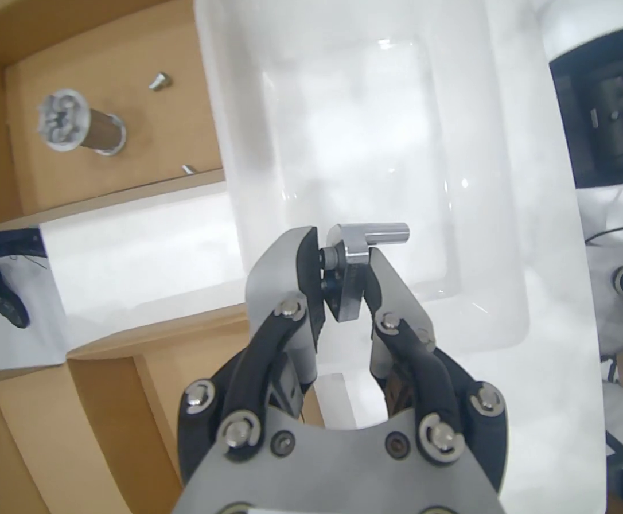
- the small metal flanged shaft seen at <366, 239> vs the point at <411, 42> nearer: The small metal flanged shaft seen at <366, 239>
- the point at <60, 125> vs the point at <82, 493> nearer: The point at <60, 125>
- the point at <147, 129> vs the point at <509, 112> nearer: The point at <509, 112>
- the point at <266, 364> vs the point at <195, 349> nearer: The point at <266, 364>
- the point at <509, 112> ↔ the point at <60, 125> distance: 42.7 cm
- point-to-point distance the small metal flanged shaft seen at <366, 239>–the point at <195, 349>: 27.4 cm
